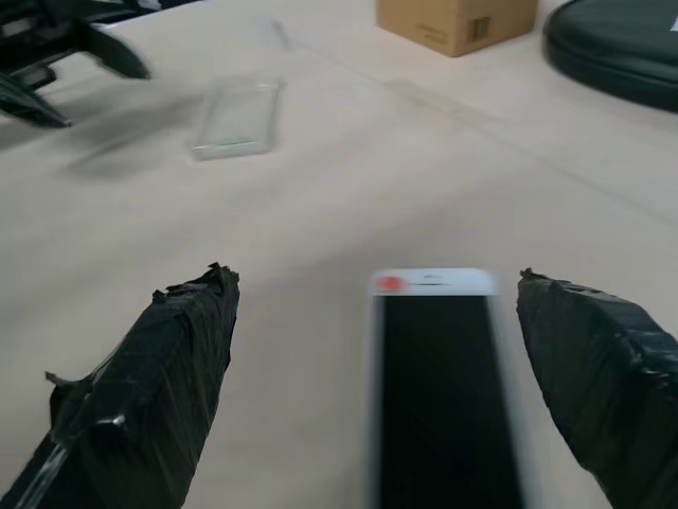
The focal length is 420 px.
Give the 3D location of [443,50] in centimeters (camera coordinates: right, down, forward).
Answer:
(10.1, -18.8, 38.3)

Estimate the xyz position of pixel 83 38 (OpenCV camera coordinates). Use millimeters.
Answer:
(-174, -149, 286)

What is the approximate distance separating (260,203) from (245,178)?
1.18 inches

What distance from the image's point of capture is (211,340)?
0.081 meters

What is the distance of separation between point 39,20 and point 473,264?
30.0 centimetres

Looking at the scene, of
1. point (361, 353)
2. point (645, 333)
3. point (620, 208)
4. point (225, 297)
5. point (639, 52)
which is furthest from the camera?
point (639, 52)

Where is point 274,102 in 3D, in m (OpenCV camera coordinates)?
(-0.048, -0.125, 0.344)

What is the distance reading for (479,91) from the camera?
0.331m

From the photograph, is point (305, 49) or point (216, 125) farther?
point (305, 49)

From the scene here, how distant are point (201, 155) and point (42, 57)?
0.383 ft

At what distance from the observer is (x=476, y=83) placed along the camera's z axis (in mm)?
341

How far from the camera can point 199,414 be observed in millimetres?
74

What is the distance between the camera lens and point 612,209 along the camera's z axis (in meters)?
0.217

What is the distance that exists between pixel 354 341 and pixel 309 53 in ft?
1.098

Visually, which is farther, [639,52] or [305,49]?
[305,49]

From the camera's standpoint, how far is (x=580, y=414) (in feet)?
0.239

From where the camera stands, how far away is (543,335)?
0.284 feet

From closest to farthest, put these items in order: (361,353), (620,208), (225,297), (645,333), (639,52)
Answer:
(645,333) < (225,297) < (361,353) < (620,208) < (639,52)

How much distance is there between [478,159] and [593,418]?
0.714ft

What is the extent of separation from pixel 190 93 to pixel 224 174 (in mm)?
132

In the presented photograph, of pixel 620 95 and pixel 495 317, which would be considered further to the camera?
pixel 620 95

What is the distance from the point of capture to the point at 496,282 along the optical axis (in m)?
0.185

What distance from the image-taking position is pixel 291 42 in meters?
0.434
